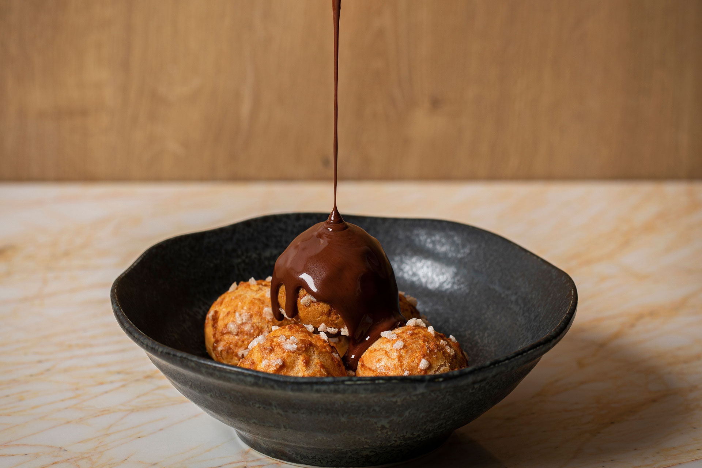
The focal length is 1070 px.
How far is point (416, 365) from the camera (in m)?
0.473
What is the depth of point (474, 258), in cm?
60.4
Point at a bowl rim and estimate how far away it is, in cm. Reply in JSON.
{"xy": [295, 380], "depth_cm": 41.6}
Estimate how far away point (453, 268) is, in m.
0.614
